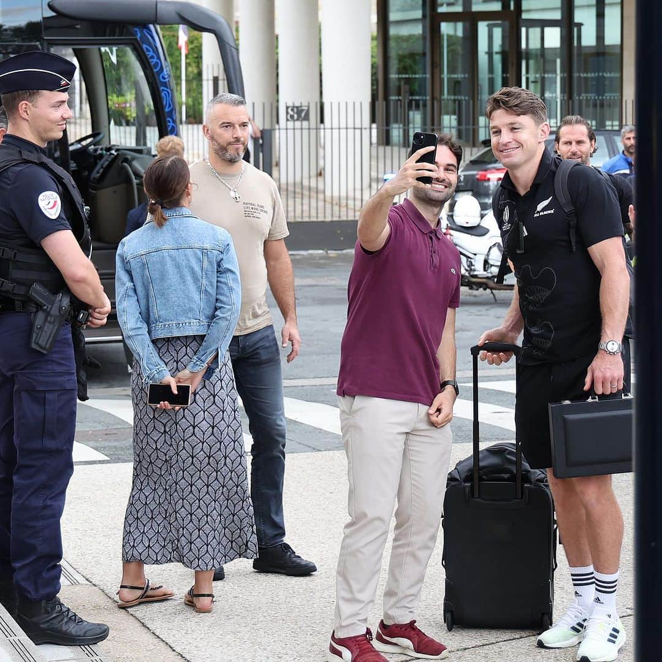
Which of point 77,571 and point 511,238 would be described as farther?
point 77,571

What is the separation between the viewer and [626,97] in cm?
2670

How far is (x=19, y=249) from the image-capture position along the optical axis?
4.14 meters

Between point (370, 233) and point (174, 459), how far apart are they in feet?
4.55

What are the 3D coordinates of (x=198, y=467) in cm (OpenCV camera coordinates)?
(-53, 54, 466)

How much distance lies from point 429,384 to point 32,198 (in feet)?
4.98

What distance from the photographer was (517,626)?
4.38m

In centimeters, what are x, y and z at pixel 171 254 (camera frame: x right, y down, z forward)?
(-62, -30, 458)

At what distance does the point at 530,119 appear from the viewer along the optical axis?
4180mm

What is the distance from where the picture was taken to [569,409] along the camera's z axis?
13.3 ft

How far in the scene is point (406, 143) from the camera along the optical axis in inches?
991

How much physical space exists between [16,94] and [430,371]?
1.75 meters

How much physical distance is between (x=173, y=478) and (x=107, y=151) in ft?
23.7

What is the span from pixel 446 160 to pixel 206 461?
1.56 metres

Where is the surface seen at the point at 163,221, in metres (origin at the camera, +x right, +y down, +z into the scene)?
(-0.66, -0.43, 4.60)

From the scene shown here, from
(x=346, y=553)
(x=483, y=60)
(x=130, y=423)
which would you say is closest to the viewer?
(x=346, y=553)

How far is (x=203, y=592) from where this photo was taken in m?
4.66

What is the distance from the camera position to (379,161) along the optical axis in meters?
26.6

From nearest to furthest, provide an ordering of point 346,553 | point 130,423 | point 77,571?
point 346,553, point 77,571, point 130,423

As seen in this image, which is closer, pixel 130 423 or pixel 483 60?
pixel 130 423

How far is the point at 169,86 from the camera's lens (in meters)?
11.2

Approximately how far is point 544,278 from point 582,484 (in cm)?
75

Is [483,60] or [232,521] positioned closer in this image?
[232,521]
